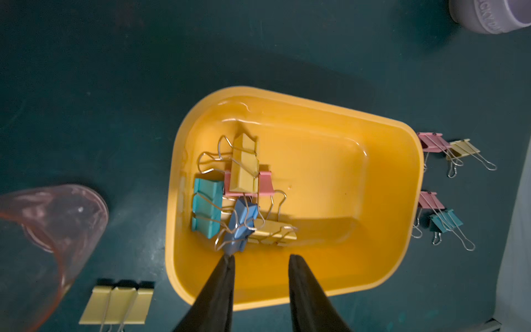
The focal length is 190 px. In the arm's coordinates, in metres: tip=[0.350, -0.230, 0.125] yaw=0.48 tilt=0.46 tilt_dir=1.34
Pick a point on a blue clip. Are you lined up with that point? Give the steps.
Blue clip: at (209, 188)
Going straight down, the gripper lands at: (231, 200)
Error right in the picture ~ -0.023 m
Error up in the picture ~ 0.015 m
Picture right, in the arm's axes = (cos(yaw), sin(yaw)) = (cos(0.48), sin(0.48)) = (0.887, 0.462)
Picture up, in the arm's axes = (-sin(yaw), cos(yaw)) = (-0.462, 0.887)
Move = error right * picture right + error up * picture up = -0.023 * (0.887, 0.462) + 0.015 * (-0.462, 0.887) = (-0.027, 0.003) m
Goal = tip + move = (0.350, -0.230) + (-0.027, 0.003) = (0.323, -0.227) m
Distance to move = sqrt((-0.027)**2 + 0.003**2) = 0.027 m
Lined up (within 0.02 m)? 0.027 >= 0.02, so no
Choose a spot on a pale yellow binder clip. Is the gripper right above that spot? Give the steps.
Pale yellow binder clip: at (119, 305)
Going straight down, the gripper lands at: (231, 200)
Error right in the picture ~ -0.107 m
Error up in the picture ~ -0.084 m
Picture right, in the arm's axes = (cos(yaw), sin(yaw)) = (cos(0.48), sin(0.48)) = (0.887, 0.462)
Picture up, in the arm's axes = (-sin(yaw), cos(yaw)) = (-0.462, 0.887)
Move = error right * picture right + error up * picture up = -0.107 * (0.887, 0.462) + (-0.084) * (-0.462, 0.887) = (-0.056, -0.124) m
Goal = tip + move = (0.350, -0.230) + (-0.056, -0.124) = (0.294, -0.354) m
Distance to move = sqrt((-0.056)**2 + (-0.124)**2) = 0.136 m
Lined up (within 0.02 m)? 0.136 >= 0.02, so no
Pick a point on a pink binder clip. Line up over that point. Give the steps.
Pink binder clip: at (434, 143)
Going straight down, the gripper lands at: (231, 200)
Error right in the picture ~ 0.297 m
Error up in the picture ~ 0.049 m
Picture right, in the arm's axes = (cos(yaw), sin(yaw)) = (cos(0.48), sin(0.48)) = (0.887, 0.462)
Picture up, in the arm's axes = (-sin(yaw), cos(yaw)) = (-0.462, 0.887)
Move = error right * picture right + error up * picture up = 0.297 * (0.887, 0.462) + 0.049 * (-0.462, 0.887) = (0.241, 0.181) m
Goal = tip + move = (0.350, -0.230) + (0.241, 0.181) = (0.591, -0.049) m
Distance to move = sqrt(0.241**2 + 0.181**2) = 0.301 m
Lined up before moving (within 0.02 m)? 0.301 >= 0.02, so no
